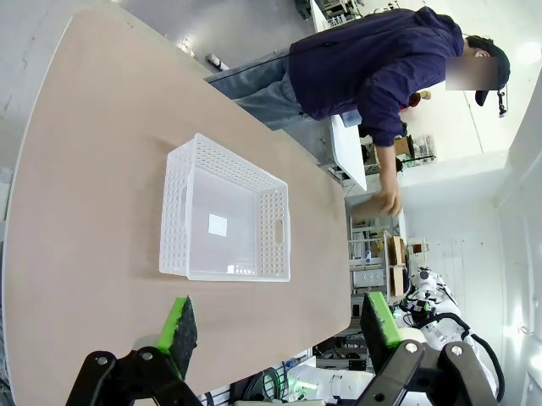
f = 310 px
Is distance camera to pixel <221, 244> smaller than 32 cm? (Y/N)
N
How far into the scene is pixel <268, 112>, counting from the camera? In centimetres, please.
117.9 cm or so.
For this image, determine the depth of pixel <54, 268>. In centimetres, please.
About 31.2 cm from the camera.
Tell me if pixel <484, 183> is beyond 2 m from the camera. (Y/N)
Y
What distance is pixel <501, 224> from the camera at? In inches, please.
Estimated at 136.1 in.
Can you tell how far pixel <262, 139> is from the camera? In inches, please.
It's about 37.0 in away.
